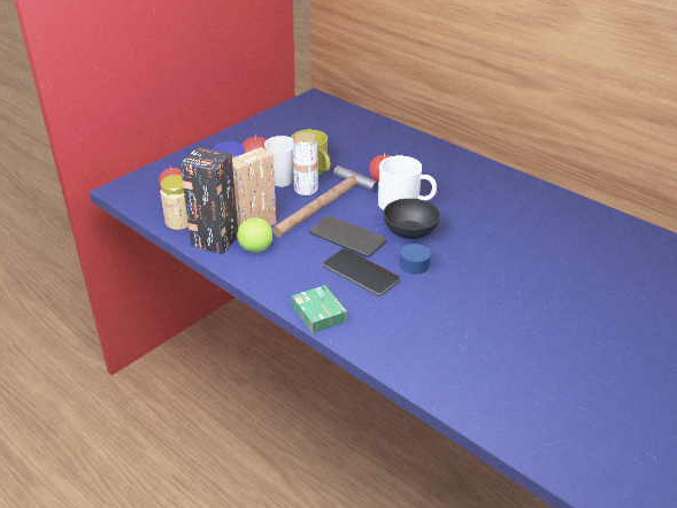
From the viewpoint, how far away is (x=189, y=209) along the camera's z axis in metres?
1.48

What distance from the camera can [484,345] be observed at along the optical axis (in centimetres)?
132.0

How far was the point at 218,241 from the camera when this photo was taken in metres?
1.50

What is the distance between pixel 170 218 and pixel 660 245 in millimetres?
1000

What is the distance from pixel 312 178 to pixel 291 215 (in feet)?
0.40

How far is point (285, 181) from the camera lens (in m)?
1.72

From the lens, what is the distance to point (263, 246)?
4.917 feet

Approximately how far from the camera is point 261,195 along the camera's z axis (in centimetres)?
154.1

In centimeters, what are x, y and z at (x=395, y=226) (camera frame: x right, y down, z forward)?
(11.5, -5.4, 152.9)

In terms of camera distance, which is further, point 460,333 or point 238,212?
point 238,212

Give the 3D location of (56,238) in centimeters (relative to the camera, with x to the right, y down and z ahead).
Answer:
(-101.1, -5.7, 267.4)

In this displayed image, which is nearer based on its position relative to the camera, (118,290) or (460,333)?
(460,333)

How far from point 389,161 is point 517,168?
0.34 metres

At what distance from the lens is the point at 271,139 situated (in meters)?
1.71

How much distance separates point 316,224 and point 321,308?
291 millimetres

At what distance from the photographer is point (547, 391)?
1.24 m

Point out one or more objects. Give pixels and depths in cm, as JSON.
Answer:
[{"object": "box", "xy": [210, 199], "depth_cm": 144.3}, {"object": "cup", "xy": [282, 159], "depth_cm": 167.4}, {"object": "jar", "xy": [174, 202], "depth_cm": 153.6}]

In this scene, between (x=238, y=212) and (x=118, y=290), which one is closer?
(x=238, y=212)
